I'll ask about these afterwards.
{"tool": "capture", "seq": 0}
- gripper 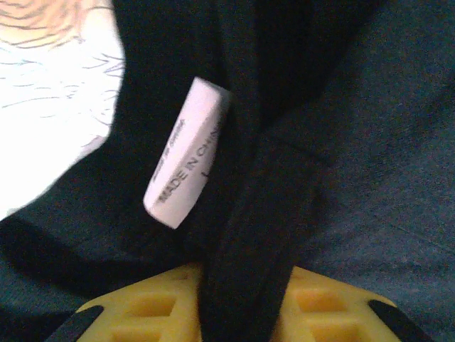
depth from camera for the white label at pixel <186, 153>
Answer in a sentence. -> The estimated depth of the white label at pixel <186, 153> from the camera is 7.8 cm.
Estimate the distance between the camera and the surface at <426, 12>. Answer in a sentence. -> The distance between the lens and the surface at <426, 12> is 7.1 cm.
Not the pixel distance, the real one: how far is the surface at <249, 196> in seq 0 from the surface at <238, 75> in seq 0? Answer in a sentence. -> The distance separating the surface at <249, 196> in seq 0 and the surface at <238, 75> in seq 0 is roughly 3.3 cm.
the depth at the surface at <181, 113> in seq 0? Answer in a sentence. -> Looking through the camera, the surface at <181, 113> in seq 0 is about 7.7 cm away.
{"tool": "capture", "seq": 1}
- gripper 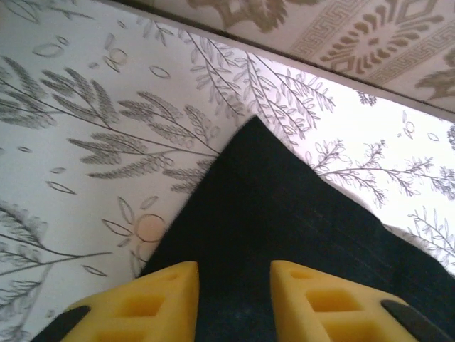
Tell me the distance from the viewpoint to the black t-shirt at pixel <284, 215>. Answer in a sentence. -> The image puts the black t-shirt at pixel <284, 215> at a depth of 11.6 cm.
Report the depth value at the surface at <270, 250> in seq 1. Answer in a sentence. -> The surface at <270, 250> in seq 1 sits 11.1 cm from the camera.
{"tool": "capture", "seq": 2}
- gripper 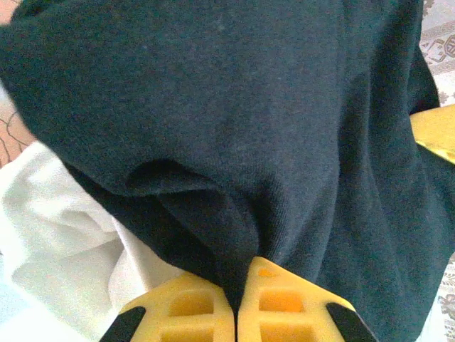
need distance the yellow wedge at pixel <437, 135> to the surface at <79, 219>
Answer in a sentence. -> The actual distance between the yellow wedge at pixel <437, 135> and the surface at <79, 219> is close to 19.9 cm.
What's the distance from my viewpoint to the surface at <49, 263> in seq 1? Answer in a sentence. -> The estimated depth of the surface at <49, 263> in seq 1 from the camera is 8.9 cm.
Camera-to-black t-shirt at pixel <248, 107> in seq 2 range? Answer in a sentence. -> The distance between the camera and the black t-shirt at pixel <248, 107> in seq 2 comes out to 7.5 cm.
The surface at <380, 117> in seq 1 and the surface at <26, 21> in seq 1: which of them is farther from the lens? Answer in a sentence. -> Seen from the camera, of the surface at <380, 117> in seq 1 and the surface at <26, 21> in seq 1 the further one is the surface at <380, 117> in seq 1.
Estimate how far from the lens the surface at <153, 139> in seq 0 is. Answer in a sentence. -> Seen from the camera, the surface at <153, 139> in seq 0 lies at a depth of 8.3 cm.
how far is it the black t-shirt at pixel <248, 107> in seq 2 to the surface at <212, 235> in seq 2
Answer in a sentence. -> The estimated distance from the surface at <212, 235> in seq 2 to the black t-shirt at pixel <248, 107> in seq 2 is 3.5 cm.
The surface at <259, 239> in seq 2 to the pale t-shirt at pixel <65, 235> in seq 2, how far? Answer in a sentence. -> Measured point to point, the surface at <259, 239> in seq 2 and the pale t-shirt at pixel <65, 235> in seq 2 are 6.8 cm apart.
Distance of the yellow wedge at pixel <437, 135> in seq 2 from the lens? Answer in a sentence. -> The yellow wedge at pixel <437, 135> in seq 2 is at a depth of 16.9 cm.
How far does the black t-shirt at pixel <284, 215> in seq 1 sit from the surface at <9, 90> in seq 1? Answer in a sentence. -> The surface at <9, 90> in seq 1 and the black t-shirt at pixel <284, 215> in seq 1 are 11.0 cm apart.
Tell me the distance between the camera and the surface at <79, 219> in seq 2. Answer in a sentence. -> The camera sees the surface at <79, 219> in seq 2 at a depth of 9.7 cm.
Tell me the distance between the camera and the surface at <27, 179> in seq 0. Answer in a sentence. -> From where the picture was taken, the surface at <27, 179> in seq 0 is about 8.4 cm away.
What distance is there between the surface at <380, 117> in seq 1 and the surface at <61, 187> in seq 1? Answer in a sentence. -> Taking depth into account, the surface at <380, 117> in seq 1 and the surface at <61, 187> in seq 1 are 14.7 cm apart.
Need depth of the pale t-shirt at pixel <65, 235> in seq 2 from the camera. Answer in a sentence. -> The pale t-shirt at pixel <65, 235> in seq 2 sits 9.6 cm from the camera.
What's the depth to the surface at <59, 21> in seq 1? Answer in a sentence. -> Relative to the camera, the surface at <59, 21> in seq 1 sits at a depth of 10.2 cm.
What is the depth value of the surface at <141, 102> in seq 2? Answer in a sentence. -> Measured from the camera, the surface at <141, 102> in seq 2 is 5.6 cm away.
